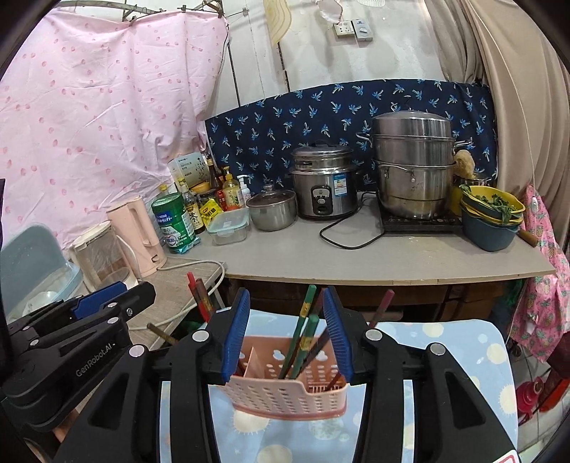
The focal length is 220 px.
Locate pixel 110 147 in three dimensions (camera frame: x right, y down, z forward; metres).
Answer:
(-0.618, -0.322, 0.539)

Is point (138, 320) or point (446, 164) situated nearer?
point (138, 320)

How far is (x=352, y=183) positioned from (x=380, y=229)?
0.196 m

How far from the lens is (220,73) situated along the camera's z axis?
94.4 cm

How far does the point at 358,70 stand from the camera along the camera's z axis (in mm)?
784

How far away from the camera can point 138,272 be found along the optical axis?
0.578 metres

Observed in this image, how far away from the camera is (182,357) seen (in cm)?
6.3

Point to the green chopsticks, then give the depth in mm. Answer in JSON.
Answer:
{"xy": [307, 336], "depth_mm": 160}

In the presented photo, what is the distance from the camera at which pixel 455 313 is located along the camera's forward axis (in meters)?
0.594

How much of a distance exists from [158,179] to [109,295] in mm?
863

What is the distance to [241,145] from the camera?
41.64 inches

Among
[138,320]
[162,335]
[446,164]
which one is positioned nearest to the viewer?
[162,335]

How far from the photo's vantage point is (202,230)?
36.48 inches

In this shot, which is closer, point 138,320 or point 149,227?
point 138,320

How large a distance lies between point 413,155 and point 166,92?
100.8 centimetres

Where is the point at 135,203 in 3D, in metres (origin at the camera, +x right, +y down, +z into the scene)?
(-0.425, -0.102, 0.510)

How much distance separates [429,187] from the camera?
532 millimetres

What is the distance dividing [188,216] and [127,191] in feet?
0.891
